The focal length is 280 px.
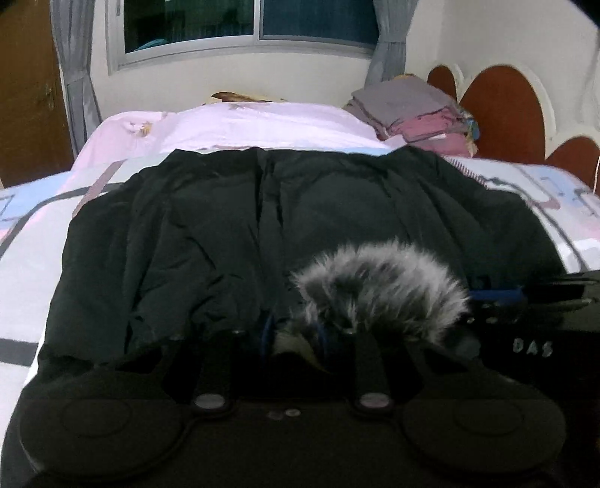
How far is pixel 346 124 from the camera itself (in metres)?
0.592

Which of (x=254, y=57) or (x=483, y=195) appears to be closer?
(x=483, y=195)

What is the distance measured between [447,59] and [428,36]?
0.207 metres

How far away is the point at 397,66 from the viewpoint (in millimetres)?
1364

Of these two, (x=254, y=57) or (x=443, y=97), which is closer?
(x=443, y=97)

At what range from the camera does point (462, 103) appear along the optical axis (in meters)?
1.197

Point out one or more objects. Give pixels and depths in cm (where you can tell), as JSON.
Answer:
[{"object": "red headboard", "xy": [502, 109], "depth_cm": 94.3}, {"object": "pink blanket", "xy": [243, 128], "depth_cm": 51.3}, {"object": "grey fur-trimmed hood", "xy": [378, 289]}, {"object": "large black jacket", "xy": [232, 225]}]

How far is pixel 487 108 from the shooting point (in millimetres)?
1037

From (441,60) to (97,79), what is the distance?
2.139 meters

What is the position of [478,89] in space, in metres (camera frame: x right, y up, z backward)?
(0.974, 0.886, -1.051)

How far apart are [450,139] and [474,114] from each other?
35.8 cm

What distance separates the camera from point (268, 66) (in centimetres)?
132.7

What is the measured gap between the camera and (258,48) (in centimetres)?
125.7

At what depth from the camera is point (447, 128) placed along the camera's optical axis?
1.042m

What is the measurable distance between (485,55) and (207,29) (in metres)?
1.562

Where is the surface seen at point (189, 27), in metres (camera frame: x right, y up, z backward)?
(-0.601, 1.284, -1.089)

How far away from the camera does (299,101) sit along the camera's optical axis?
1.495 m

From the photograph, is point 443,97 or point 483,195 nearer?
point 483,195
